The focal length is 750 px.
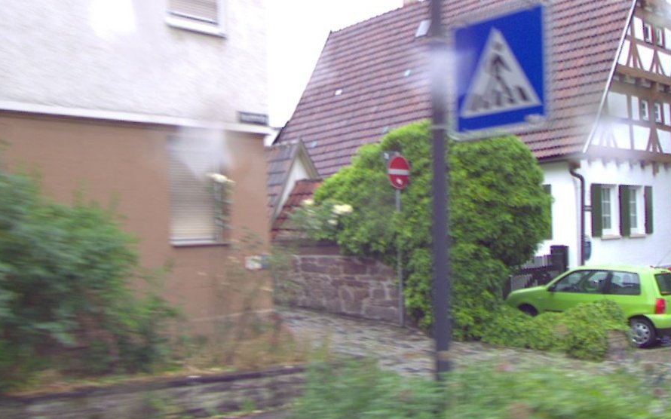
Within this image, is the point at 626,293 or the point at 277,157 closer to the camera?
the point at 626,293

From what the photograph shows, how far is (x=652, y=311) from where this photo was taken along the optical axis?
45.4 feet

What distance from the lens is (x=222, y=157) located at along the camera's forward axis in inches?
391

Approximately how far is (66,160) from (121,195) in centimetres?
74

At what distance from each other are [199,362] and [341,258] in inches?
310

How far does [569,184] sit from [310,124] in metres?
11.4

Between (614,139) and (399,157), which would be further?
(614,139)

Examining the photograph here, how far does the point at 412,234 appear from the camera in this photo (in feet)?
45.0

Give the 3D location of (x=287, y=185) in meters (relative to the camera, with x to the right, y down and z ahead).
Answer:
(-1.15, -0.53, 17.78)

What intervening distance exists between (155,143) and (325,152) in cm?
1694

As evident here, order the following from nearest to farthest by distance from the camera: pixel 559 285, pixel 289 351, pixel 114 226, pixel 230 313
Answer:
1. pixel 114 226
2. pixel 289 351
3. pixel 230 313
4. pixel 559 285

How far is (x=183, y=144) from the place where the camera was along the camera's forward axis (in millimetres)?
9599

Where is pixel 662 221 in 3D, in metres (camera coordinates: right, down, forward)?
(9.33, 0.36, 21.91)

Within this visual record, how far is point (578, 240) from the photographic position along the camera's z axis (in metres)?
18.4

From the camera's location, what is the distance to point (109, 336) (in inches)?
294

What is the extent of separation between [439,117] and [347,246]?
9.69 meters

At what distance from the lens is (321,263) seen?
15774 mm

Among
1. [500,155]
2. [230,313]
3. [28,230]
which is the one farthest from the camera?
[500,155]

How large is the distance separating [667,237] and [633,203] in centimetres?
235

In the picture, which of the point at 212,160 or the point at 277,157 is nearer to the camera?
the point at 212,160

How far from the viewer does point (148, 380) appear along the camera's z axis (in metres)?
6.81

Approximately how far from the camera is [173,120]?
9223mm

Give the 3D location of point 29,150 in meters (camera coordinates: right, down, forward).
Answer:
(-3.27, -0.61, 7.92)
